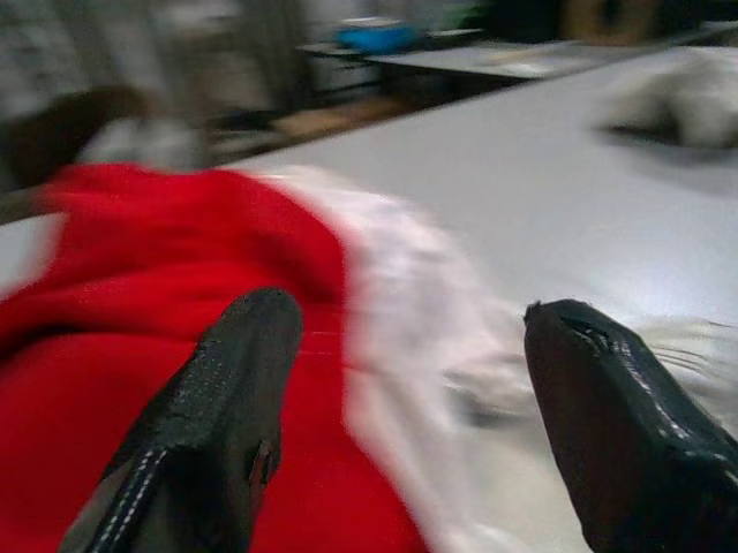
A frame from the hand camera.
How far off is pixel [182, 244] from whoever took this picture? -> Around 18.3 cm.
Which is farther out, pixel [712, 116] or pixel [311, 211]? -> Pixel [712, 116].
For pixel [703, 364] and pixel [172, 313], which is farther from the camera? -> Pixel [703, 364].
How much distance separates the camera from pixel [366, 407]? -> Around 22.2 cm.
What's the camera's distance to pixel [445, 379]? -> Around 24.0 cm.
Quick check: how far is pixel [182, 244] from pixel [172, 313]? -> Around 4.3 cm.
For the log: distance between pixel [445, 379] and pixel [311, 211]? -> Around 11.2 cm.
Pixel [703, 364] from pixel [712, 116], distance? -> Around 37.4 cm.
